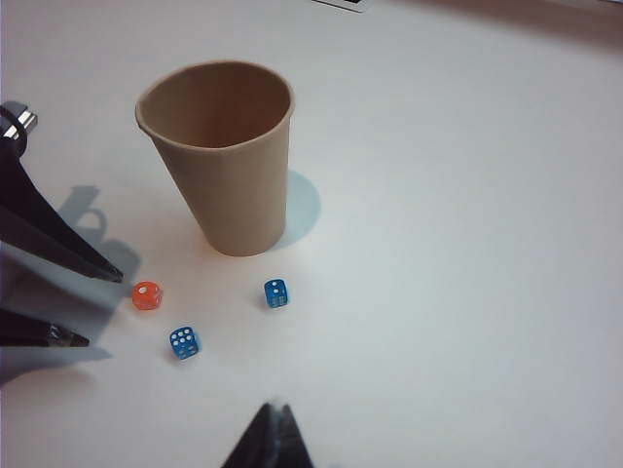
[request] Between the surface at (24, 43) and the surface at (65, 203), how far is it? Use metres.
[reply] My estimate is 0.259 m.
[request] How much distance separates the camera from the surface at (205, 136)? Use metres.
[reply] 0.263 m or so.
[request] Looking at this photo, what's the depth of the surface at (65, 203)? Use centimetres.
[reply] 30.7 cm from the camera.
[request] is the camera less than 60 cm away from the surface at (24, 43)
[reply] yes
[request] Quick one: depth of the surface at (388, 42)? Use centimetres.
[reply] I'd say 42.8 cm.
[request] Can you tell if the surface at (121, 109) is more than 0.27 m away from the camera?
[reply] yes
